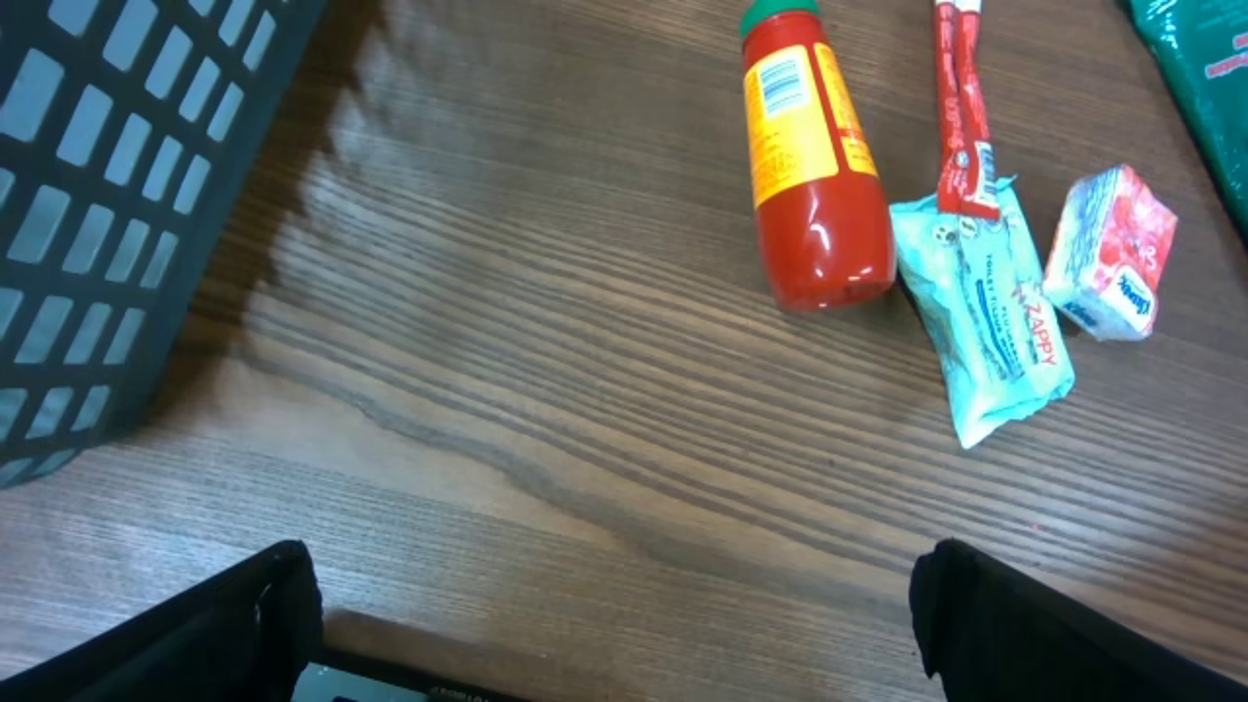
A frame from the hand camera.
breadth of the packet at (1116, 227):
58 mm
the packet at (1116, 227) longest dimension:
86 mm
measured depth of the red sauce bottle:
284 mm
